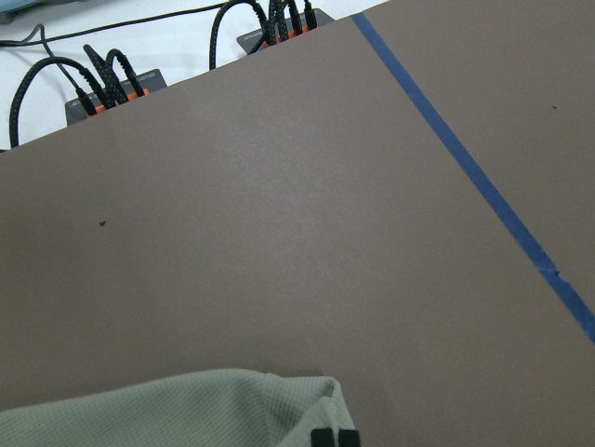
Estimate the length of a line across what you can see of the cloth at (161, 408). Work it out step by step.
Actual size ≈ 16.2 cm
Opposite edges: (19, 408), (346, 408)
Apparent size = 346 − 19 = 327 px
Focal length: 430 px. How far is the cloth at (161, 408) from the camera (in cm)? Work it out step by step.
Distance from the camera = focal length × actual size ÷ apparent size = 430 × 16.2 ÷ 327 = 21.3 cm
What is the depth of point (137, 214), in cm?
25.8
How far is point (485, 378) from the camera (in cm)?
21.5
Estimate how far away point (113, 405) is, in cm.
21.3
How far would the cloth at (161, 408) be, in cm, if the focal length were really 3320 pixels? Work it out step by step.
Distance from the camera = focal length × actual size ÷ apparent size = 3320 × 16.2 ÷ 327 = 164.5 cm
